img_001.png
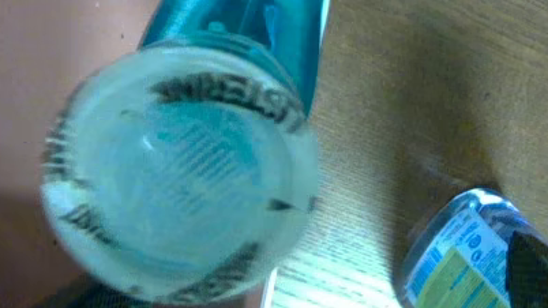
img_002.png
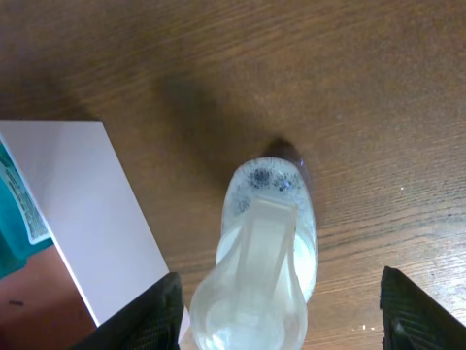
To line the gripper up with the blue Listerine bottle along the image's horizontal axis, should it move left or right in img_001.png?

left

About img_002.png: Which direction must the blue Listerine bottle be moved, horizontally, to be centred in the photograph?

right

